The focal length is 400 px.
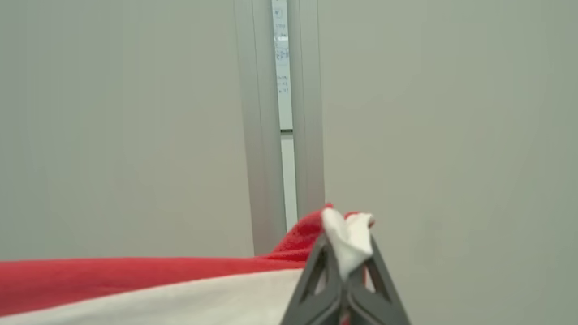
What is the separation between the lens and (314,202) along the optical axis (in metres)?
0.446

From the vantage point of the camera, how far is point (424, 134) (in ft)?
1.395

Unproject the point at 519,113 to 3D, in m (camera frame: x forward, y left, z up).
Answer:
(0.409, -0.243, 0.052)

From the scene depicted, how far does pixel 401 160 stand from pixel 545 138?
154 mm

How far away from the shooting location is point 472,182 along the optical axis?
0.419 m

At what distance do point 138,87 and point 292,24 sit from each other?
0.601 feet

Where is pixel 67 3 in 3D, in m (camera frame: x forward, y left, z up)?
(0.477, 0.239, 0.171)

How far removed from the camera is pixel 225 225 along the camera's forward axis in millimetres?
461

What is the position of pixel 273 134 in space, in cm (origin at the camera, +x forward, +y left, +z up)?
(44.9, 1.5, 3.0)

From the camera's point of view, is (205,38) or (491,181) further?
(205,38)

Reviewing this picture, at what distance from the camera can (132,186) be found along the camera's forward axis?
47.5 centimetres

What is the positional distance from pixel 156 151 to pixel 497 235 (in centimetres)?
39.1

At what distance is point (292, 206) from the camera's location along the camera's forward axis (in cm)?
45.1

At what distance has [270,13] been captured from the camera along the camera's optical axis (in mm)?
439

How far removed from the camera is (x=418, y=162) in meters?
0.427

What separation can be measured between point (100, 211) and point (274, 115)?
0.762 ft

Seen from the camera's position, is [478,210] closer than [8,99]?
Yes

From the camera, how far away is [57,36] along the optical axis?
481 millimetres

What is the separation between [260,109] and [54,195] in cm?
26.2

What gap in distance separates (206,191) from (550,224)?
38.4 centimetres
